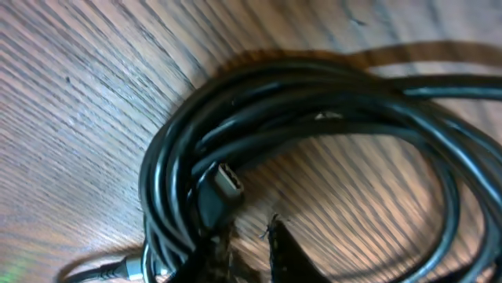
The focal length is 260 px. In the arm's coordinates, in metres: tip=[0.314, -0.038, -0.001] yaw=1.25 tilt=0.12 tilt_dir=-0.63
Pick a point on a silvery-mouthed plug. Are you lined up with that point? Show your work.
Silvery-mouthed plug: pixel (228, 181)
Spot straight below the gripper: (250, 215)
Error right in the image ≈ -0.006 m
Error up in the image ≈ 0.028 m
Image right, in the arm's axes = (cos(yaw), sin(yaw)) = (cos(1.25), sin(1.25)) = (0.315, 0.949)
Image up, in the arm's axes = (-sin(yaw), cos(yaw)) = (-0.949, 0.315)
Move = error right * image right + error up * image up = -0.006 * (0.315, 0.949) + 0.028 * (-0.949, 0.315) = (-0.028, 0.003) m
New position = tip + move = (0.314, -0.038) + (-0.028, 0.003) = (0.286, -0.035) m
Distance to move = sqrt((-0.028)^2 + 0.003^2) = 0.028 m
Lined up (within 0.02 m)? 0.028 >= 0.02, so no
